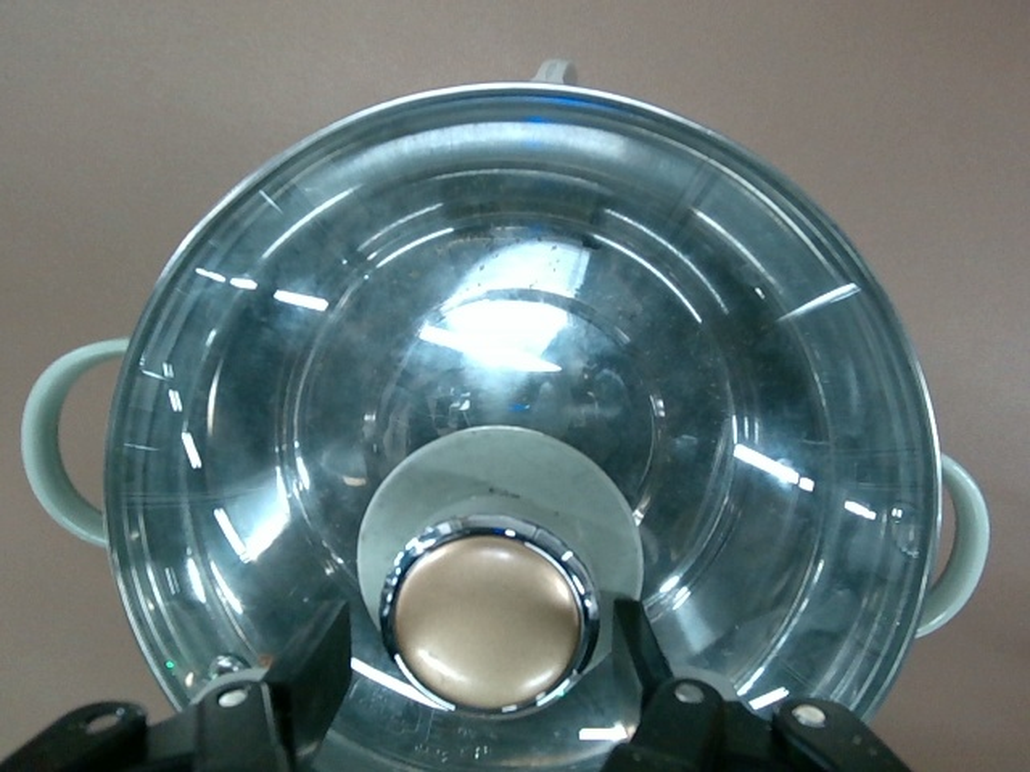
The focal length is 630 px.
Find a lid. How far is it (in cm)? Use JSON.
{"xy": [556, 261], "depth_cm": 20.3}
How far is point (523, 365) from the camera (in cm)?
21.2
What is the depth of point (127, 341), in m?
0.193
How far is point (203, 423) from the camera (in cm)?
19.4
